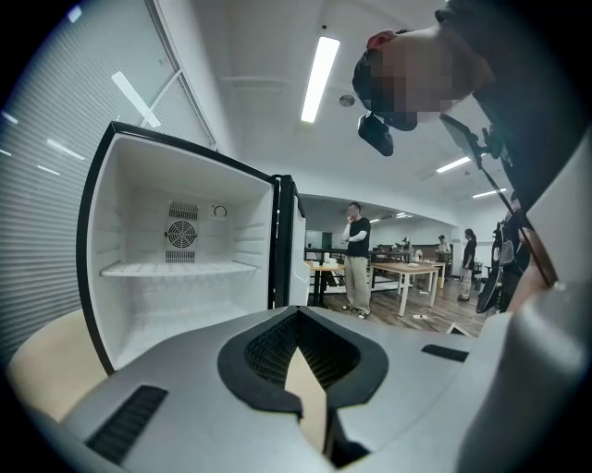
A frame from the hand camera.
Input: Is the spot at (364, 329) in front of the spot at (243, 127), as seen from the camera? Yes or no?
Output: yes
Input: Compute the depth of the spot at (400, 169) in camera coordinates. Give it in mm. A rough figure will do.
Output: ~3174 mm
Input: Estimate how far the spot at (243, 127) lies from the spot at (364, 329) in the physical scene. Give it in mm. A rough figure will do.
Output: ~3605 mm
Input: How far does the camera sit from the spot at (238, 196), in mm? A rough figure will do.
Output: ~423 mm
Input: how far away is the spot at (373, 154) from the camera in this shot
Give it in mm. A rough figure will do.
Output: ~3005 mm
